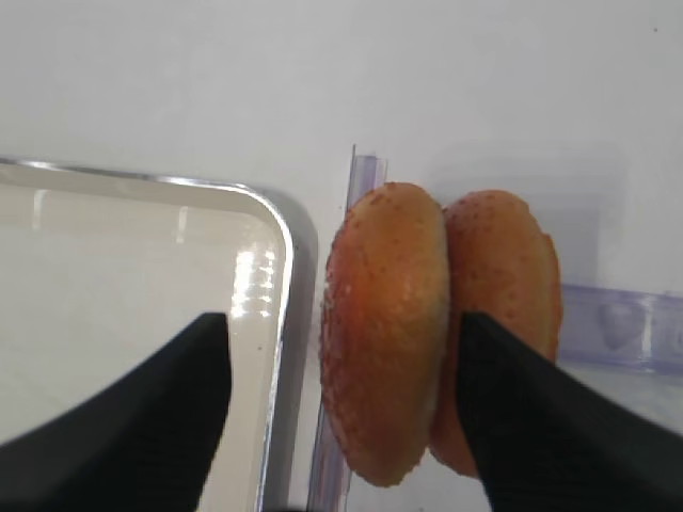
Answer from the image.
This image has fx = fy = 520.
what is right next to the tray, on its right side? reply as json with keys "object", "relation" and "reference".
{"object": "orange-brown bread-like pieces", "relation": "to the right of", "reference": "tray"}

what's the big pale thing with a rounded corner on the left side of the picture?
it's a shallow cream-coloured tray with a shiny rim.

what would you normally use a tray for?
holding or carrying things

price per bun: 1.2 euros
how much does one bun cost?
one bun costs 1.2 euros.

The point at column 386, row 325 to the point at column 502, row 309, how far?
About 1.4in.

